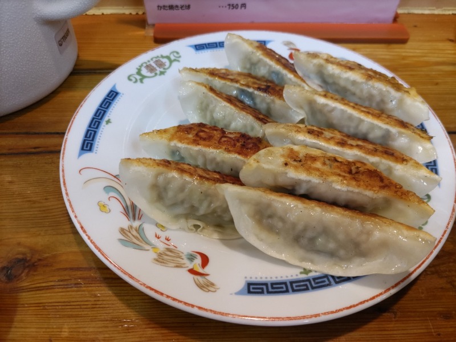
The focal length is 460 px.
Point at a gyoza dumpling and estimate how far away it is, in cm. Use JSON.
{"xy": [325, 233], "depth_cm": 21.0}
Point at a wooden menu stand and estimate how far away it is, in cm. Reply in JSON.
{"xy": [297, 28], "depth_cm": 37.7}
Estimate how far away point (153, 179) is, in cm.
22.6
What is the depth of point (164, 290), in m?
0.190
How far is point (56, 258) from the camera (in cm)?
22.7
